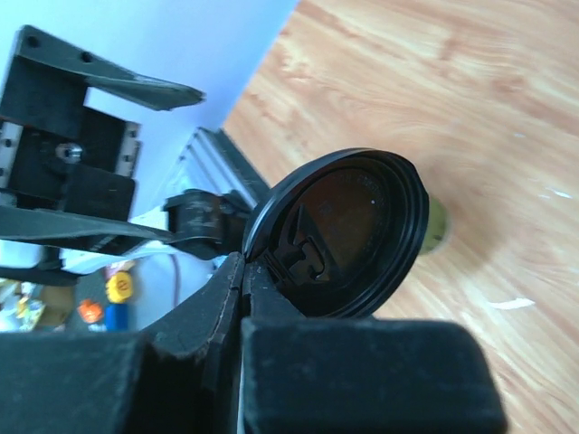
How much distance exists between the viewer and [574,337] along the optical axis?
332 mm

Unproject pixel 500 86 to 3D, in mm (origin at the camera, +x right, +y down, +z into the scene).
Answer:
(216, -134, 412)

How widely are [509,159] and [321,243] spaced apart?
0.312 meters

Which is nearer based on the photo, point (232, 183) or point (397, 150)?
point (397, 150)

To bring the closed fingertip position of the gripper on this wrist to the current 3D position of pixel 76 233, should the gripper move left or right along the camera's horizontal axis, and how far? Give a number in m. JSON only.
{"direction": "left", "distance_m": 0.116}

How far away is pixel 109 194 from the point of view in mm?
282

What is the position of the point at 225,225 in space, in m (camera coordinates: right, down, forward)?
(-0.089, 0.012, 0.531)

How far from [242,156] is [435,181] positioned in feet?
1.164

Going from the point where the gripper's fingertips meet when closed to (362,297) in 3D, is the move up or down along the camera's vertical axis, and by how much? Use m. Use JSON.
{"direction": "down", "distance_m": 0.019}

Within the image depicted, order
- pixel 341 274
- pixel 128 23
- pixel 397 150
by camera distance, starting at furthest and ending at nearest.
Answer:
1. pixel 128 23
2. pixel 397 150
3. pixel 341 274

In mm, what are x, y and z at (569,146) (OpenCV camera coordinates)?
(249, -63, 362)

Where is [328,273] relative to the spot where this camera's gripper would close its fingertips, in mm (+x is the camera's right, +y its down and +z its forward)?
(34, 7, 22)

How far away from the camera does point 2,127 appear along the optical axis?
0.239 meters

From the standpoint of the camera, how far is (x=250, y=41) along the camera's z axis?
73.7cm

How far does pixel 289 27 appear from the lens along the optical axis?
0.669 meters

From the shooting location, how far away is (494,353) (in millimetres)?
366

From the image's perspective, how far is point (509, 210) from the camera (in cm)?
38.3

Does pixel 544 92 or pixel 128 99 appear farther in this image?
pixel 544 92

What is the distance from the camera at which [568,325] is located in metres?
0.336

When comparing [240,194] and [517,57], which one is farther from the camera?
[240,194]

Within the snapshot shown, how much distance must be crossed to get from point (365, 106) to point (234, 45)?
1.115 feet

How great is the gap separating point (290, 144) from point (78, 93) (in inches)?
14.76

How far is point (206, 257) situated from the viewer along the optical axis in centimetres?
53.3

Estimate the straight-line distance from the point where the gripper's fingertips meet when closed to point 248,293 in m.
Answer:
0.048

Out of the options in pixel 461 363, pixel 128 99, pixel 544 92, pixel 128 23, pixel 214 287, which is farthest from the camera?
pixel 128 23

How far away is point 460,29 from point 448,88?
7.1 centimetres

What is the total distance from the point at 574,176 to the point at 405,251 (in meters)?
0.267
